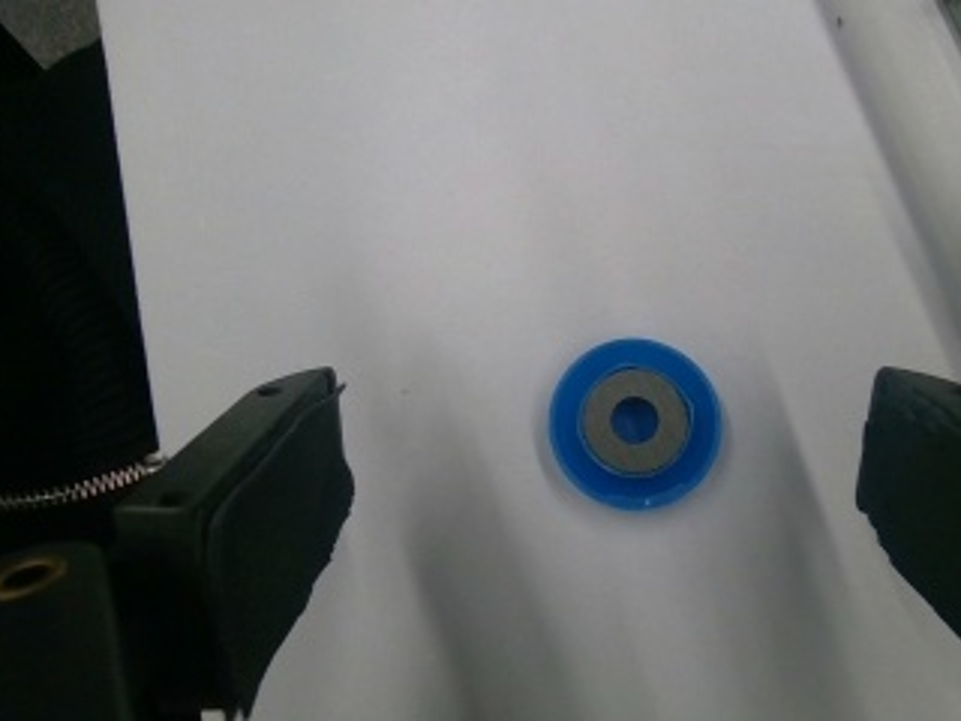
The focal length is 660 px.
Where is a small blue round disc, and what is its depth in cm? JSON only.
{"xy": [635, 413], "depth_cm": 11.2}
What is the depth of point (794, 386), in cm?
11.7
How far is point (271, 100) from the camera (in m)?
0.139
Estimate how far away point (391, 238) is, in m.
0.130
